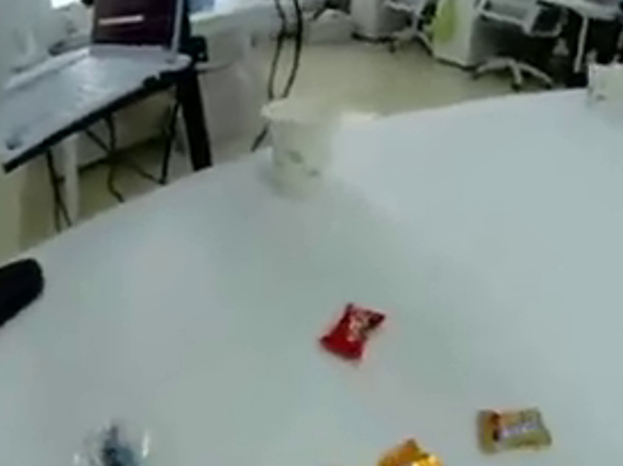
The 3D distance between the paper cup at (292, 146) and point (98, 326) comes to 240 millimeters.
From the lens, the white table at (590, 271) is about 369 millimeters away.
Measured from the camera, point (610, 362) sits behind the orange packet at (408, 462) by 50 millimeters.
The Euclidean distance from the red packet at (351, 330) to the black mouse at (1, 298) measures 331 millimeters.
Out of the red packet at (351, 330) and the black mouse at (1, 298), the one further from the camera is the black mouse.
